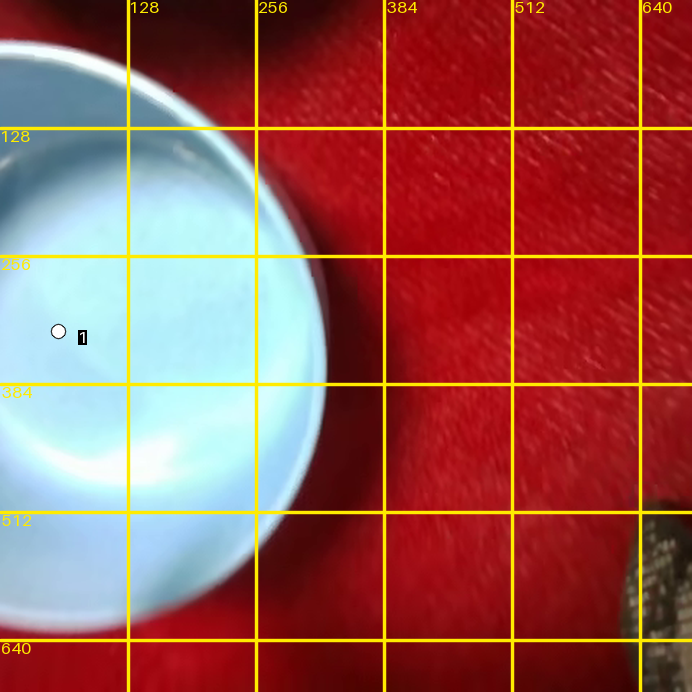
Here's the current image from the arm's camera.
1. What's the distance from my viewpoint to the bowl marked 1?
Around 214 mm.
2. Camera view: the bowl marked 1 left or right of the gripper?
Left.
